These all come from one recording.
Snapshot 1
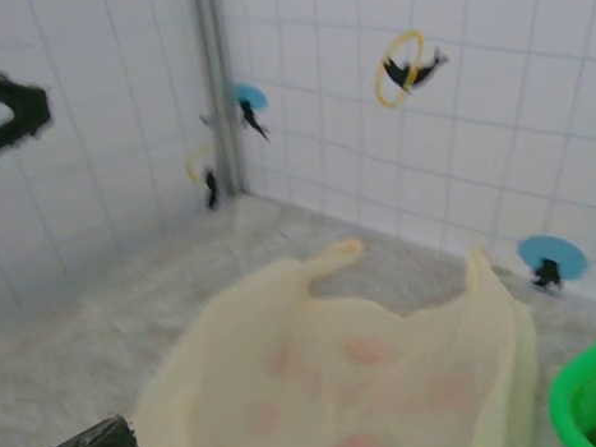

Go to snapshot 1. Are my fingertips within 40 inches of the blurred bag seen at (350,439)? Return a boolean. True
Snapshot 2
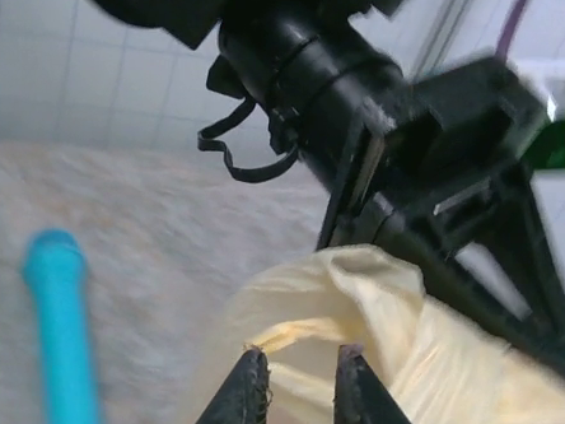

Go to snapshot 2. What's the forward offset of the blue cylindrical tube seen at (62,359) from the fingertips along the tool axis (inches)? 6.9 inches more.
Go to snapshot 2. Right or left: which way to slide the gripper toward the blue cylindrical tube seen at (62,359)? Easy: left.
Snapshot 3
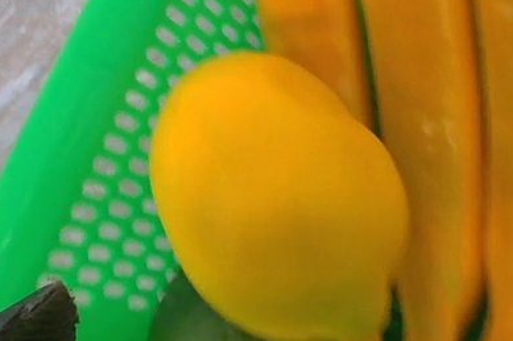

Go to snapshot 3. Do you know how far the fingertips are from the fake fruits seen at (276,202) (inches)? It measures 1.1 inches.
